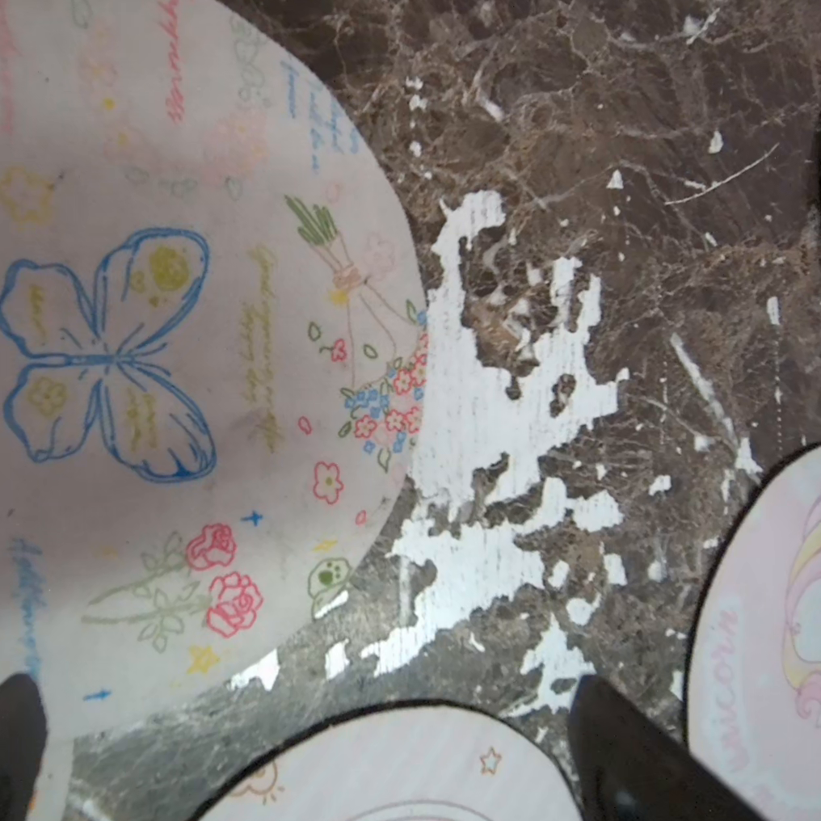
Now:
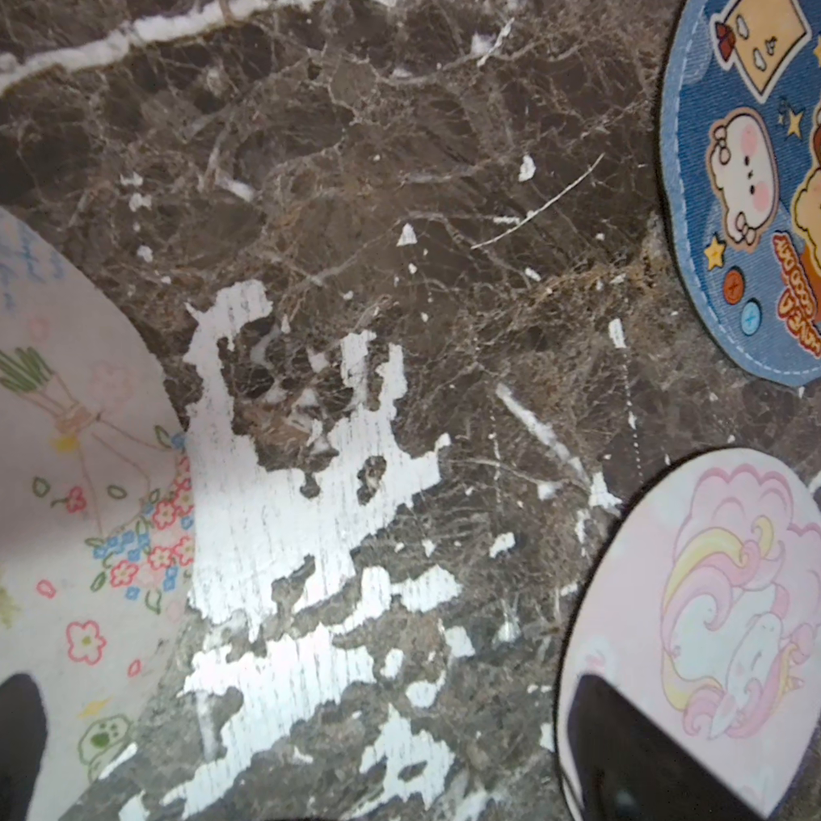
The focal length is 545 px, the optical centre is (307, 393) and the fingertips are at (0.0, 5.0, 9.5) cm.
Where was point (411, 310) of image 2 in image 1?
[611, 248]
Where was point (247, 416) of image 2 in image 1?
[473, 312]
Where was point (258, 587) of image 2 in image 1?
[461, 471]
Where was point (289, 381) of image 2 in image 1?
[509, 289]
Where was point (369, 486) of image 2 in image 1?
[560, 401]
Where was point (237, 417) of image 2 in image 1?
[465, 310]
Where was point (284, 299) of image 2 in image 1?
[515, 214]
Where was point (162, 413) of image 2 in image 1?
[414, 290]
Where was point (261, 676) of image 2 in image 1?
[453, 557]
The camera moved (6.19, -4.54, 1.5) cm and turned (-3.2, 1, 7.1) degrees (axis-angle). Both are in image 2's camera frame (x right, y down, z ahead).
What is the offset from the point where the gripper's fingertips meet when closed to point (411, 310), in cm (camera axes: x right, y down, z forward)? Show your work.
In image 1: (611, 248)
Lens distortion: small
With the camera's turn undone = (611, 248) rotated by (3.2, -1, -7.1) degrees = (582, 180)
Shift in x = 582 - 411 = 171 px
Pixels from centre = 582 - 307 = 275 px
Depth = (focal length * move right - pixels from centre * move ahead) / shift = (545 * 6.19 - 275 * 1.5) / 171 = (3373.55 - 412.5) / 171 = 2961.05 / 171 = 17.3 cm
Right of the camera = (x - centre x) * depth / focal length = (411 - 307) * 17.3 / 545 = 3.3 cm
Down from the camera = (y - centre y) * depth / focal length = (310 - 393) * 17.3 / 545 = -2.6 cm
From the fingertips = (right, down, depth) - fingertips = (3.3, -2.6, 17.3) - (0.0, 5.0, 9.5) = (3.3, -7.6, 7.8) cm
Between the fingers? no
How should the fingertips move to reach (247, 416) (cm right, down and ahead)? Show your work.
In image 1: (473, 312)
Lens distortion: small
With the camera's turn undone = (473, 312) rotated by (3.2, -1, -7.1) degrees = (451, 262)
Shift in x = 451 - 247 = 204 px
Pixels from centre = 451 - 307 = 144 px
Depth = (focal length * move right - pixels from centre * move ahead) / shift = (545 * 6.19 - 144 * 1.5) / 204 = (3373.55 - 216) / 204 = 3157.55 / 204 = 15.5 cm
Right of the camera = (x - centre x) * depth / focal length = (247 - 307) * 15.5 / 545 = -1.7 cm
Down from the camera = (y - centre y) * depth / focal length = (416 - 393) * 15.5 / 545 = 0.7 cm
From the fingertips = (right, down, depth) - fingertips = (-1.7, 0.7, 15.5) - (0.0, 5.0, 9.5) = (-1.7, -4.3, 6.0) cm
Between the fingers? no
